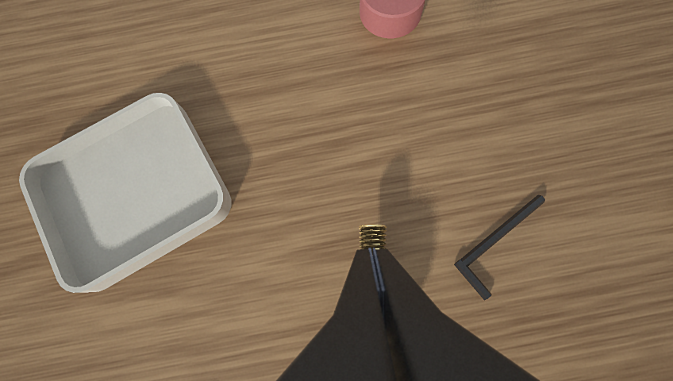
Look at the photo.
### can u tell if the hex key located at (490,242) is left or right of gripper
Right.

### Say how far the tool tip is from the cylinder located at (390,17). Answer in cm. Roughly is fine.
~18 centimeters.

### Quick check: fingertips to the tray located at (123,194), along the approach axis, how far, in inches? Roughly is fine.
~4 inches.

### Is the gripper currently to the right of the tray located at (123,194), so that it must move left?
Yes.

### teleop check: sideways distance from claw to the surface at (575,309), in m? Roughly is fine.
0.12 meters right.

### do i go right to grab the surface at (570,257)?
Yes.

